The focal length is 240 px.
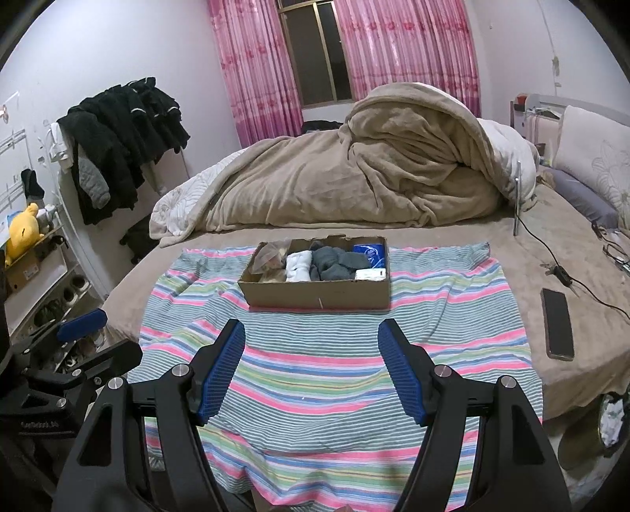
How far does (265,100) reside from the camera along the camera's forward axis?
8.307ft

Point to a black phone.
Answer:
[557, 323]

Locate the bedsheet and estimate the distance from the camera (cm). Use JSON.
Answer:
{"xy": [492, 260], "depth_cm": 38.6}

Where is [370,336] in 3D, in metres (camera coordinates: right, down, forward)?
(0.088, 0.118, 0.344)

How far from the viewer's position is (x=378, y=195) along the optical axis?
0.607 m

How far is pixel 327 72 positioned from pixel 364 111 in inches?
100.26

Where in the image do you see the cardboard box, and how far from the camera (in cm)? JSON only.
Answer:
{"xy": [315, 293], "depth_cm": 38.2}

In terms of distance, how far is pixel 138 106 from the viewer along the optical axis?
1117 millimetres

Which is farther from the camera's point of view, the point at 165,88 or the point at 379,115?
the point at 165,88

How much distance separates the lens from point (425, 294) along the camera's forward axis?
1.222ft

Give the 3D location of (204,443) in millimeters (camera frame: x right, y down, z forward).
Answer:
(-135, 233, 217)

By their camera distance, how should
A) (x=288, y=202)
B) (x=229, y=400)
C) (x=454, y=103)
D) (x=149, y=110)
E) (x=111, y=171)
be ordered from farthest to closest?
1. (x=149, y=110)
2. (x=111, y=171)
3. (x=288, y=202)
4. (x=454, y=103)
5. (x=229, y=400)

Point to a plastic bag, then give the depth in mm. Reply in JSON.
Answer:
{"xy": [269, 256], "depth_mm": 438}

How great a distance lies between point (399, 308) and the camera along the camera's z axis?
1.196ft

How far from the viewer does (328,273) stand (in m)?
0.413

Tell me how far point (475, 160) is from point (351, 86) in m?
2.546

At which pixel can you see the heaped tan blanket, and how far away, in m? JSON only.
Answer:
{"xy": [374, 177], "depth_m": 0.607}

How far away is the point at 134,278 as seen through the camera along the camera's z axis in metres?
0.654

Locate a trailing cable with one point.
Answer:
[551, 252]

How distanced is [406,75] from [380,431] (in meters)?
3.037

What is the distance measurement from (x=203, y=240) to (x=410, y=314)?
2.236ft

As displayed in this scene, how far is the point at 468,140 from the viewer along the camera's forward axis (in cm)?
48.8

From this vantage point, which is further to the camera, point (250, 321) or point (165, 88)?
point (165, 88)
